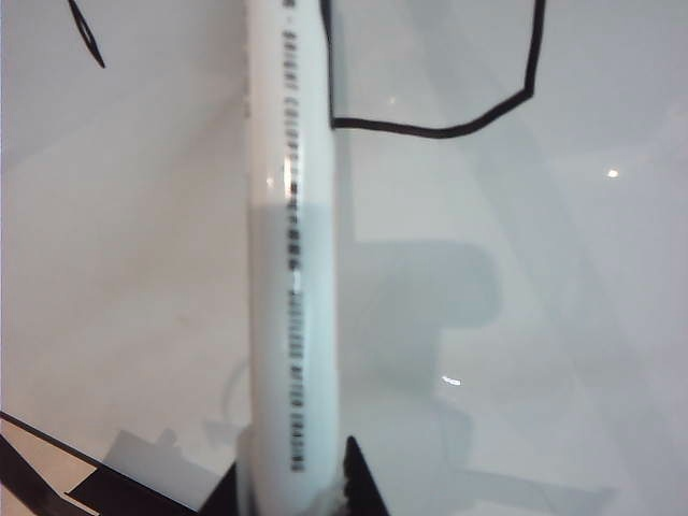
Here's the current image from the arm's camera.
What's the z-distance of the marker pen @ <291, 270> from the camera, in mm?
74 mm

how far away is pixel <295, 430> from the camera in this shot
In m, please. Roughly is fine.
0.08 m

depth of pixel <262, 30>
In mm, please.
72 mm

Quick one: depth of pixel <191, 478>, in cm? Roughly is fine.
41 cm

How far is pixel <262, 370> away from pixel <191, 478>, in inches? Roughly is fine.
15 in

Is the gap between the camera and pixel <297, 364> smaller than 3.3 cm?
no

